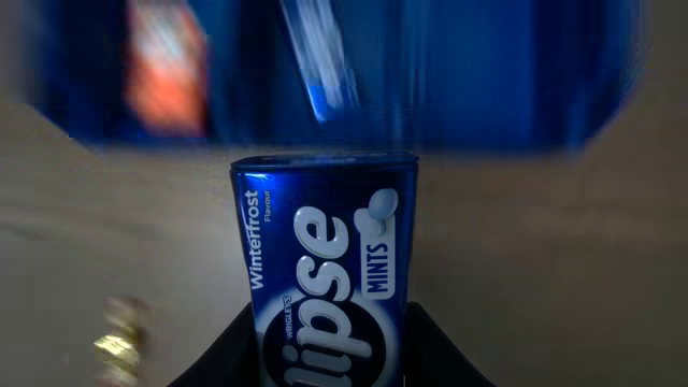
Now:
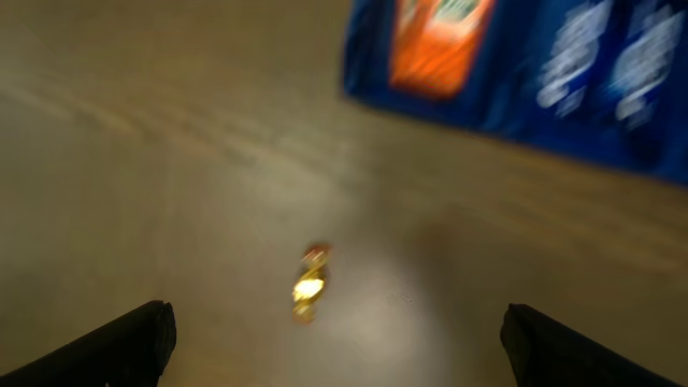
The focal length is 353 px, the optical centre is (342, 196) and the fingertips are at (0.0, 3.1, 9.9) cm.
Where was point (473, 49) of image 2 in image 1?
[203, 82]
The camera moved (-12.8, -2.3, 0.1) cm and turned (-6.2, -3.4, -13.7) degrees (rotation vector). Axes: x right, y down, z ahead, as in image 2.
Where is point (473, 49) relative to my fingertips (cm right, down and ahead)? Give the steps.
In image 1: (203, 82)
Lens distortion: small
With the camera's turn undone = (203, 82) rotated by (6.2, 3.4, 13.7) degrees = (257, 13)
Disparity in x = 257 - 473 = -216 px
Pixels from centre = 257 - 342 = -85 px
Depth = (focal length * move right - pixels from centre * move ahead) / disparity = (353 * (-12.8) - (-85) * 0.1) / (-216) = (-4518.4 - (-8.5)) / (-216) = -4509.9 / (-216) = 20.9 cm
Right of the camera = (x - centre x) * depth / focal length = (473 - 342) * 20.9 / 353 = 7.8 cm
Down from the camera = (y - centre y) * depth / focal length = (49 - 196) * 20.9 / 353 = -8.7 cm
Offset = (right, down, depth) - fingertips = (7.8, -8.7, 20.9) - (0.0, 3.1, 9.9) = (7.8, -11.8, 11.0) cm
Would closing now pinch that exact spot? no
